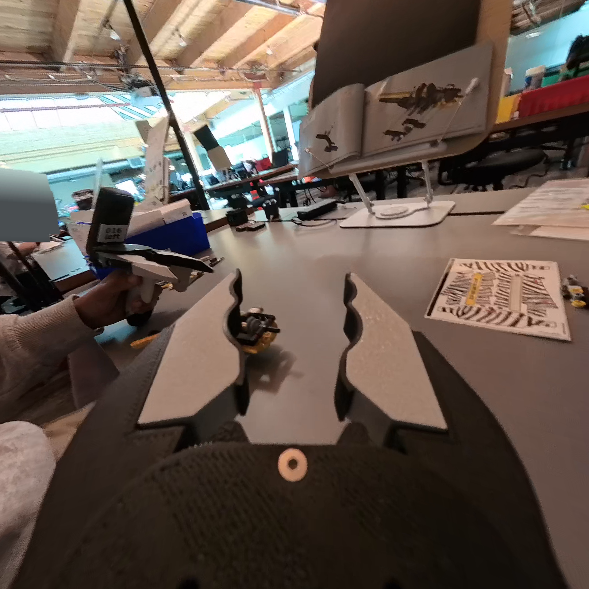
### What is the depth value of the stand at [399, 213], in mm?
558

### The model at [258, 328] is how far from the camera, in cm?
25.2

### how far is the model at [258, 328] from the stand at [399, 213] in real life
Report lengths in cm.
46.4

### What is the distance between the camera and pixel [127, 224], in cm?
38.6

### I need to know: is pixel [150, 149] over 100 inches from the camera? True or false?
False.

